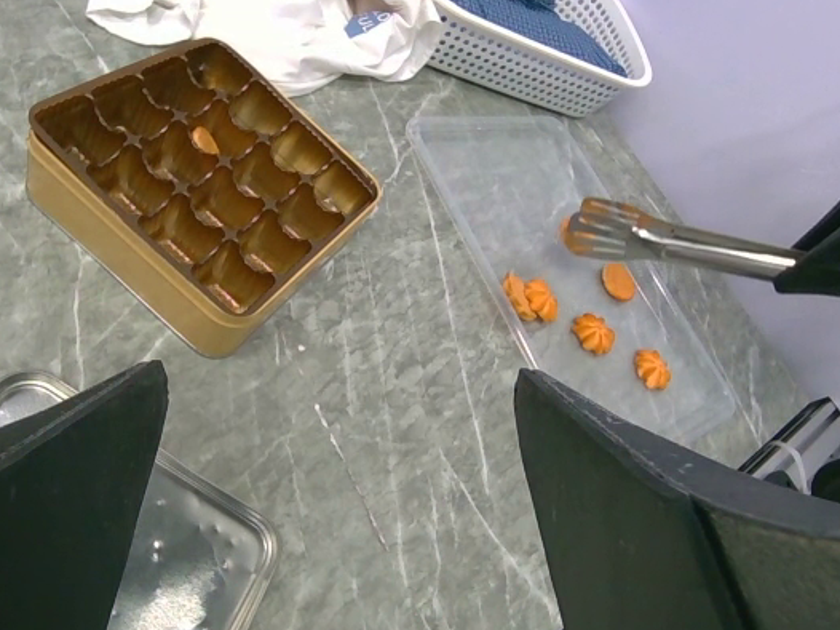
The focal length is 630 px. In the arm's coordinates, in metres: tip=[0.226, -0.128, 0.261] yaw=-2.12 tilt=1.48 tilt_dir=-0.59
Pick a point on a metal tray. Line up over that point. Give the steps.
Metal tray: at (200, 566)
Spot straight below the gripper: (149, 567)
Gap right in the picture: about 0.027 m
Gap up in the picture: about 0.004 m
Picture right, in the arm's axes = (cos(yaw), sin(yaw)) = (cos(-2.12), sin(-2.12)) = (-0.522, -0.853)
Picture up, in the arm's axes = (-sin(yaw), cos(yaw)) = (0.853, -0.522)
Move = gap right * picture right + gap up * picture up = 0.027 * (-0.522, -0.853) + 0.004 * (0.853, -0.522) = (-0.011, -0.025) m
New position = tip + move = (0.226, -0.128) + (-0.011, -0.025) = (0.215, -0.153) m
Distance to move = sqrt((-0.011)^2 + (-0.025)^2) = 0.027 m
Lined up already (within 0.02 m)? 0.027 >= 0.02, so no
